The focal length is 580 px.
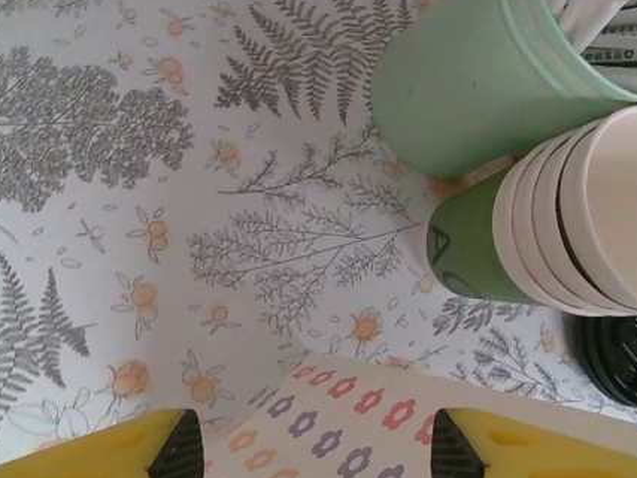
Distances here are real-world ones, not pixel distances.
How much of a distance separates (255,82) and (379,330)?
0.557 feet

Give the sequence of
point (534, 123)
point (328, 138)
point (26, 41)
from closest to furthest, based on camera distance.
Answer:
point (534, 123) < point (26, 41) < point (328, 138)

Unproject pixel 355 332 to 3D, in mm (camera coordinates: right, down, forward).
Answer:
(22, 56, 355)

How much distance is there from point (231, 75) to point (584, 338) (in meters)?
0.283

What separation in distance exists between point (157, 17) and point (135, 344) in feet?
0.622

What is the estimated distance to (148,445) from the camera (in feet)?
0.255

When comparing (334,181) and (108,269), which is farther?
(334,181)

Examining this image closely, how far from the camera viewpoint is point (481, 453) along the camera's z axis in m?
0.075

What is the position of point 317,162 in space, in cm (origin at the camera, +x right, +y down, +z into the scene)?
(-0.1, -4.8, 36.0)

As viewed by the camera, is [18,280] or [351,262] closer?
[18,280]

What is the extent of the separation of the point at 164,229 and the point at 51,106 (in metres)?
0.091

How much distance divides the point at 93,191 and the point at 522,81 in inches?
8.92

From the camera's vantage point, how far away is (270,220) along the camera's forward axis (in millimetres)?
346

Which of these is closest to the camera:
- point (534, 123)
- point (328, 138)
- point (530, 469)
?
point (530, 469)

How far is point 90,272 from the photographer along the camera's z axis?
1.013 feet

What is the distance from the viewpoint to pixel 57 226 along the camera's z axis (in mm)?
306

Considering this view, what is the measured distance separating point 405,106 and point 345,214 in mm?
74

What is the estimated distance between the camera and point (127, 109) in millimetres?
326

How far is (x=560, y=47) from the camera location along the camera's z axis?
236mm

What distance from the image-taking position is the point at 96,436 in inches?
3.17

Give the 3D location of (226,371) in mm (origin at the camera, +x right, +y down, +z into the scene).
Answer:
(-52, 74, 326)

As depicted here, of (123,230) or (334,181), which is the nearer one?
(123,230)

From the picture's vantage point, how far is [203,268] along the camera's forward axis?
0.329m
